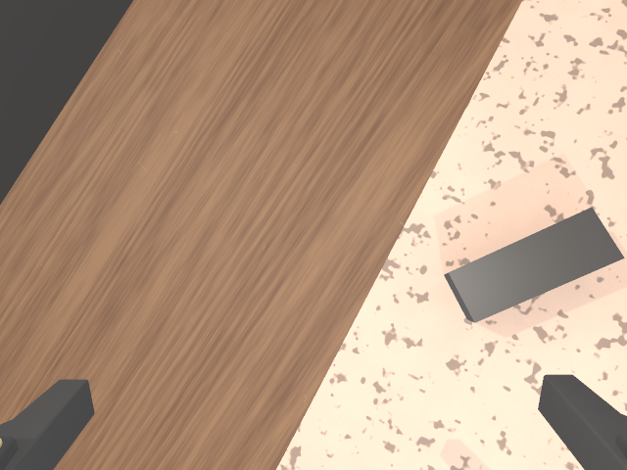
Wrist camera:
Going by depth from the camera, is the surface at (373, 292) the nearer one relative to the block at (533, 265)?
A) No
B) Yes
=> A)
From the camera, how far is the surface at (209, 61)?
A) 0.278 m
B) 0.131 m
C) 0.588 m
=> A)
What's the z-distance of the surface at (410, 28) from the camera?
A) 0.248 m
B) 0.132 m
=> A)
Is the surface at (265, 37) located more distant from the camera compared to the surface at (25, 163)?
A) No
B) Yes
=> A)
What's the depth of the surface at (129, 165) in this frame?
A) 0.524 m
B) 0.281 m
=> B)
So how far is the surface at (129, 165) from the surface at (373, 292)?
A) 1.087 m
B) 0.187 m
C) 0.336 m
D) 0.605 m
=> B)
